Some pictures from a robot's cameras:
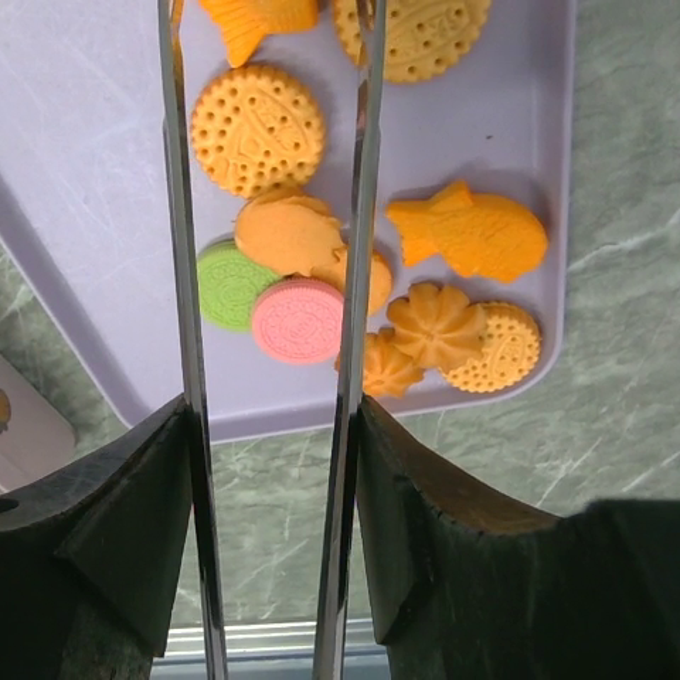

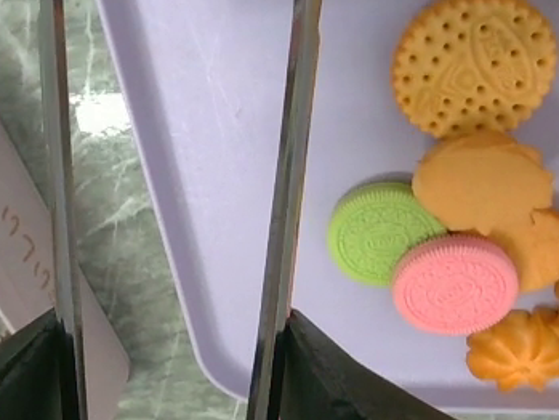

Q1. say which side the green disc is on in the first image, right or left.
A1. left

